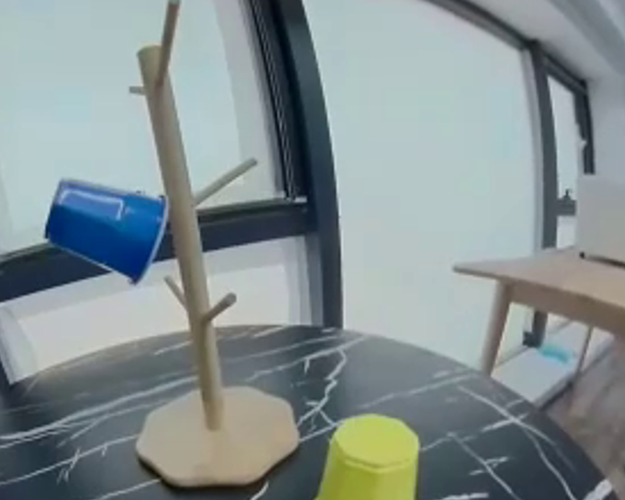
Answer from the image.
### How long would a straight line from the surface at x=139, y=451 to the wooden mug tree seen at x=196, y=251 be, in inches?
Somewhere around 7.4 in.

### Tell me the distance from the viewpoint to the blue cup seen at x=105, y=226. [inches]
That's 8.2 in.

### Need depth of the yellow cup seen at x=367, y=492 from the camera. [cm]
Estimated at 16.0 cm.

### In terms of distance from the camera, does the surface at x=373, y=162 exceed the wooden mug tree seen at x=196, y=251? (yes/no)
yes

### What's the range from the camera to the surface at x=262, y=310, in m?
That's 1.029 m.

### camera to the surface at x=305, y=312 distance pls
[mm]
Approximately 1099 mm.

